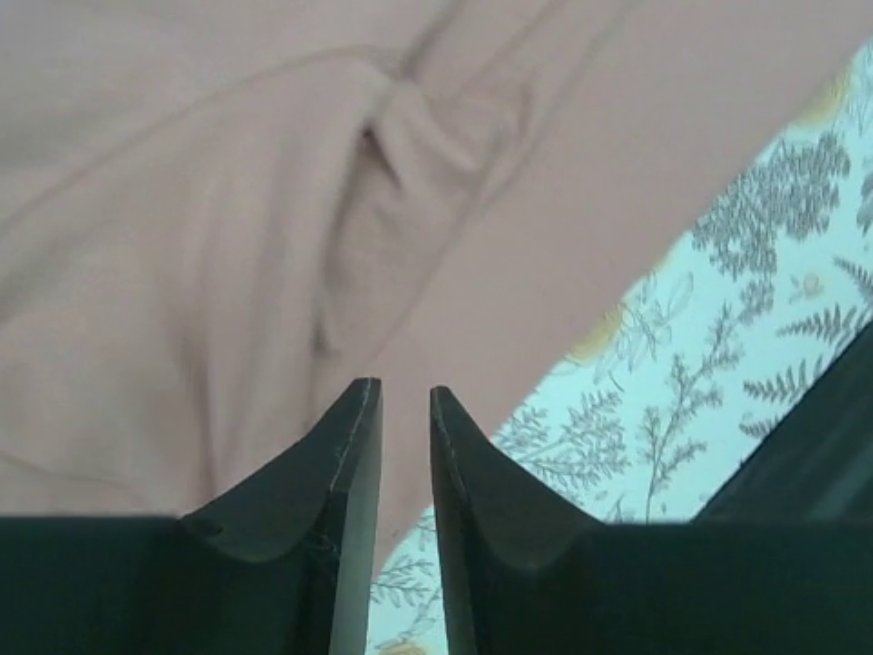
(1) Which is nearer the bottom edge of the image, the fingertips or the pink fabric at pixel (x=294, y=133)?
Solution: The fingertips.
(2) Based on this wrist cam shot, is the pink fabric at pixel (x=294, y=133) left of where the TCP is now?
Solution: Yep.
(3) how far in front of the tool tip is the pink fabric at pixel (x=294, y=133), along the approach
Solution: Roughly 13.9 cm.
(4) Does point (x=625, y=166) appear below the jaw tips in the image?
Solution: Nope.
